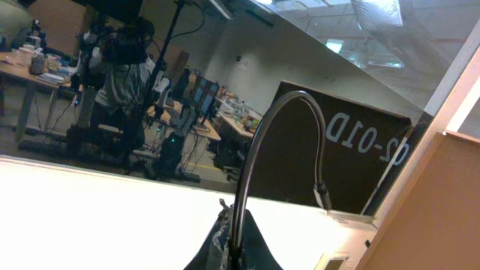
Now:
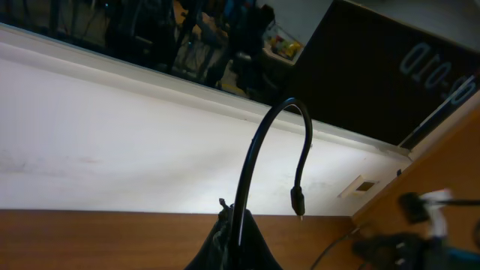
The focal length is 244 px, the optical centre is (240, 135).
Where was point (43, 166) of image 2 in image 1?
out of view
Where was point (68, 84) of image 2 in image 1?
out of view
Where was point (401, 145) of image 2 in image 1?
[364, 212]
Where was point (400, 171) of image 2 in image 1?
[368, 242]
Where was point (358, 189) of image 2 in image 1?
[326, 269]
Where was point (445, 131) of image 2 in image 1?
[399, 193]
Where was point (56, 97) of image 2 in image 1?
out of view
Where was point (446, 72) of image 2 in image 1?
[375, 136]
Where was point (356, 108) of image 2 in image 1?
[296, 180]
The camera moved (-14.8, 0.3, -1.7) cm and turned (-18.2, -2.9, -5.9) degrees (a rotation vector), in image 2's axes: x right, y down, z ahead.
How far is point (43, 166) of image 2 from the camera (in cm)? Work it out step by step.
Match in image 1: out of view, so can't triangulate
Depth ≈ 47.9 cm
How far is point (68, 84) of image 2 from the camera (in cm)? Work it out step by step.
Match in image 1: out of view, so can't triangulate
Depth ≈ 39.7 cm
